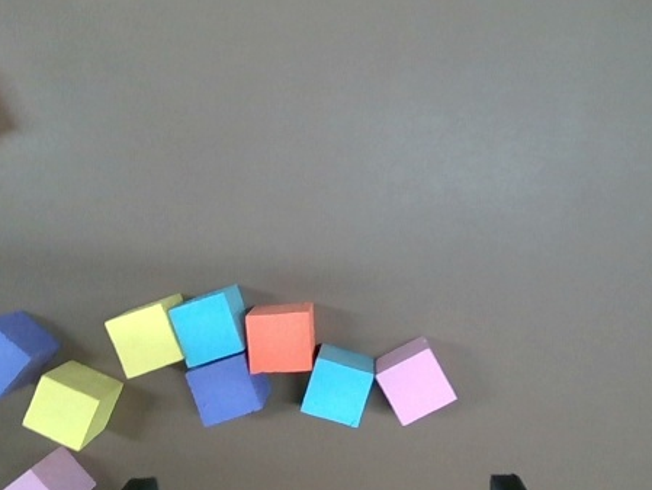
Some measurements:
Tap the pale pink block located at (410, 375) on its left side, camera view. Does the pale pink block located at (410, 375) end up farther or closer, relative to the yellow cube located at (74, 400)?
farther
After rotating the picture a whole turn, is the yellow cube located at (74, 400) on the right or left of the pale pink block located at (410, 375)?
left
